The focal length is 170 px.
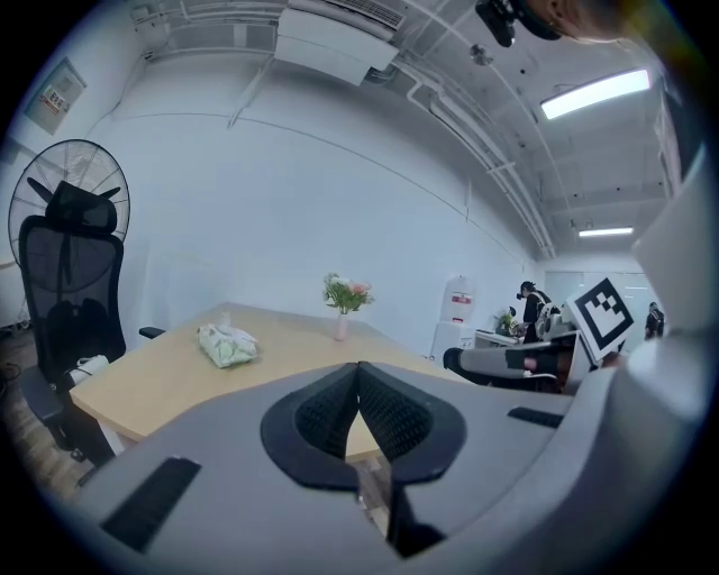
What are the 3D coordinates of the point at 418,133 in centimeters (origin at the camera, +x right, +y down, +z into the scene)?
(69.9, -175.4, 152.3)

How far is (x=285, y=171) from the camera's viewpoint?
3.330 ft

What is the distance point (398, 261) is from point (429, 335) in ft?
2.80

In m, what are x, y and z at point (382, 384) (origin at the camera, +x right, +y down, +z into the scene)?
(0.013, 0.054, 0.082)

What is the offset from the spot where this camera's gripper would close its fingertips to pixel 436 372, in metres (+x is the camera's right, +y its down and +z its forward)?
(0.286, 0.282, 0.452)

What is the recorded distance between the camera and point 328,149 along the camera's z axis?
44.54 inches

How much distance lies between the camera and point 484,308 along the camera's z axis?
81.97 inches

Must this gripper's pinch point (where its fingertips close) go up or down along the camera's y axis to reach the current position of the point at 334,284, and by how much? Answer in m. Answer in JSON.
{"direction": "up", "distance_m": 0.048}

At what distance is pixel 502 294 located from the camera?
2356 millimetres

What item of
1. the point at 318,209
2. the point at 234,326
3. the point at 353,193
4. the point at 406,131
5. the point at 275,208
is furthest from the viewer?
the point at 406,131

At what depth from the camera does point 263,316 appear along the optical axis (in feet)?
2.77

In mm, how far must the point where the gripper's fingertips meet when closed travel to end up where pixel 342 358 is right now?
501

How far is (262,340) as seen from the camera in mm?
536

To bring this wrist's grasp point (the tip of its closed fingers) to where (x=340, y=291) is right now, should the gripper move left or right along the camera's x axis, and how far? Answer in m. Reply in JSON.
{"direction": "left", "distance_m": 0.085}

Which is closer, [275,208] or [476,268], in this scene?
[275,208]

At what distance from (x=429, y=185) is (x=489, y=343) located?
2035mm

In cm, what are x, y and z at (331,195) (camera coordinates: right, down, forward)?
(-19.4, -64.7, 116.0)

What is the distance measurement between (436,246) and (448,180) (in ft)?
3.03

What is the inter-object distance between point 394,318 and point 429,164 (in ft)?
5.61

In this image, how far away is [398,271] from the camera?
1.42 metres

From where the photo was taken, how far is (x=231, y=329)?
1.314 ft

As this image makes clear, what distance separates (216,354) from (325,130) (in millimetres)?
1639

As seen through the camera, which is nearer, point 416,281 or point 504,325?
point 416,281

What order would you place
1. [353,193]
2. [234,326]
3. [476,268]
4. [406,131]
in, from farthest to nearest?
1. [476,268]
2. [406,131]
3. [353,193]
4. [234,326]

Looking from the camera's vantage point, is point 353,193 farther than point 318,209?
Yes

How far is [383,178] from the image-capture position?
4.386ft

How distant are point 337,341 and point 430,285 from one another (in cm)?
120.8
